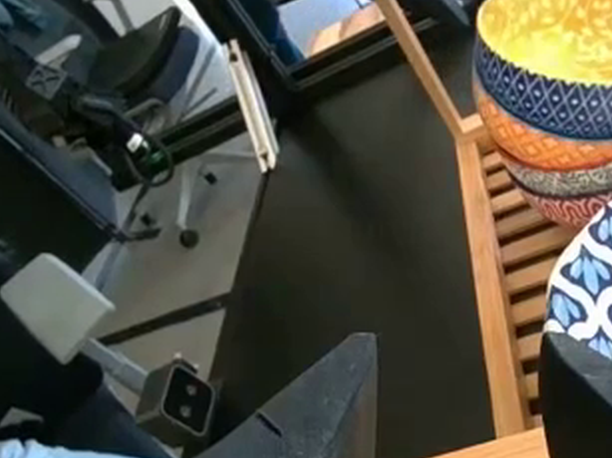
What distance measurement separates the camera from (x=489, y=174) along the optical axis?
19.68 inches

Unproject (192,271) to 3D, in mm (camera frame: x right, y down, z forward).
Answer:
(-371, 147, 2276)

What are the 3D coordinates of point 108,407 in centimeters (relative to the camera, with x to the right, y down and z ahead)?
(-31.7, 29.3, 111.3)

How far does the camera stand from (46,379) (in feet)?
3.344

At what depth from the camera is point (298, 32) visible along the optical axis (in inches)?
31.29

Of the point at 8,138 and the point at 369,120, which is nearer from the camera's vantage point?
the point at 369,120

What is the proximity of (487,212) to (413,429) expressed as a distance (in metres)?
0.168

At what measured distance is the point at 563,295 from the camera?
11.96 inches

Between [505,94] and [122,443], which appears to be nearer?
[505,94]

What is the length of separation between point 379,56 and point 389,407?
461mm

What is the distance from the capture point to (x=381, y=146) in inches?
25.07

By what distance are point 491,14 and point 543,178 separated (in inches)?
3.65

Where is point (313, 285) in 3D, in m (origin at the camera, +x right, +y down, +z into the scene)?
(0.008, 0.048, 0.548)

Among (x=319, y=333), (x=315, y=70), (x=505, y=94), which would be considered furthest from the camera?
(x=315, y=70)

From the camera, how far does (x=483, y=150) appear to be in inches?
20.19

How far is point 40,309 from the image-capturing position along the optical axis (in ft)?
3.197

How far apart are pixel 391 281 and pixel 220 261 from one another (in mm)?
1749

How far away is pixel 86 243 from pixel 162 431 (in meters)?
2.204

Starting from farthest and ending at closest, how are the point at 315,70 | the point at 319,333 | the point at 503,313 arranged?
1. the point at 315,70
2. the point at 319,333
3. the point at 503,313

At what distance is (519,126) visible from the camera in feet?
1.087

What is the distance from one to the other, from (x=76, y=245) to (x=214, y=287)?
0.694 m

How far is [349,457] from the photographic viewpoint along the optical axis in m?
0.079

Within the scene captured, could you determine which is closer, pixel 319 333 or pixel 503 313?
pixel 503 313
